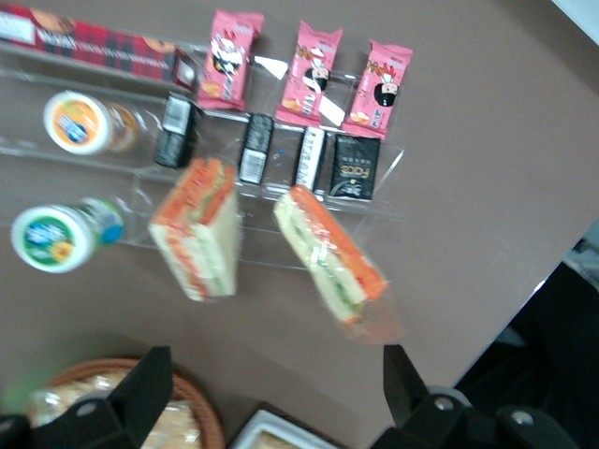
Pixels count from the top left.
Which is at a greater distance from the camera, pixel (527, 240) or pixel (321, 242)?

pixel (527, 240)

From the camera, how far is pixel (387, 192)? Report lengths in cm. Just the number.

54.0

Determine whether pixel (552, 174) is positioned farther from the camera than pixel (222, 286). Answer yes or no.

yes

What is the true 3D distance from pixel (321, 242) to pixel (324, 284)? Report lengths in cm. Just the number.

3.9

